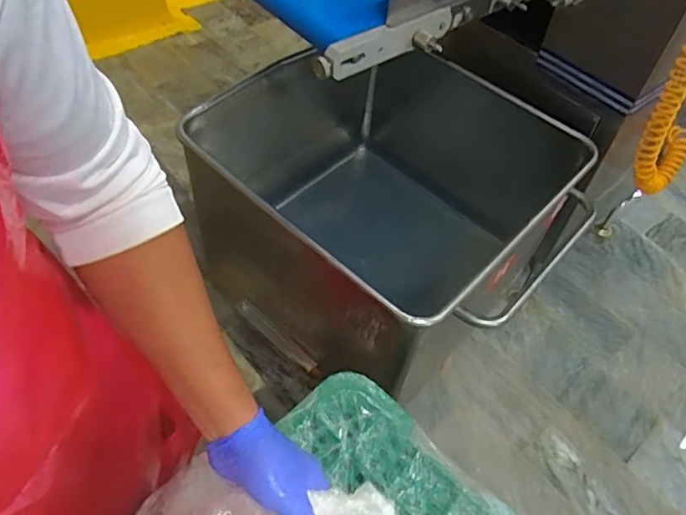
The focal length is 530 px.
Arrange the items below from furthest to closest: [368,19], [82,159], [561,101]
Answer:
[561,101]
[368,19]
[82,159]

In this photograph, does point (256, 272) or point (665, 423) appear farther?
point (665, 423)

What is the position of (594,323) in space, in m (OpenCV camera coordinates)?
(0.793, 0.210, 1.638)

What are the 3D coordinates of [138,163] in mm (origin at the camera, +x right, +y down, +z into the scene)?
(-157, -72, 416)

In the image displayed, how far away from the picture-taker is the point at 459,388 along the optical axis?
1.48 meters

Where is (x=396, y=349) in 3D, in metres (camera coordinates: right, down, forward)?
(0.114, 0.194, 1.119)

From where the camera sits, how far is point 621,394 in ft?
4.87

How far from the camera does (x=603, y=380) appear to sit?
4.966 ft

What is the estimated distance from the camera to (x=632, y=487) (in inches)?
51.90

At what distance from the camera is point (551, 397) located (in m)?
1.48

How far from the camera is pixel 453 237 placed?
150.2 cm

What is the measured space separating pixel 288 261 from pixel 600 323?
1.04 meters

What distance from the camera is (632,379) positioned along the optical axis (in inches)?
59.49

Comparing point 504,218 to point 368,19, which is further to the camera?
point 504,218

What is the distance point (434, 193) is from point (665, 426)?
2.948 ft

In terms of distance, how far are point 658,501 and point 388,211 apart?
1033 mm

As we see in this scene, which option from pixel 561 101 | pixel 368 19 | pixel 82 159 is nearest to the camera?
pixel 82 159

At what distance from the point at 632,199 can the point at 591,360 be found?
2.506 feet

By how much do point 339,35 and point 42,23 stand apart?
0.64 m

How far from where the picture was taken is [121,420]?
790mm

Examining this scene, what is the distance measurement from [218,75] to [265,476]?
216.2 cm

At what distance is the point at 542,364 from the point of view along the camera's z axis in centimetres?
154.7

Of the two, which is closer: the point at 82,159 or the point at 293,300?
the point at 82,159
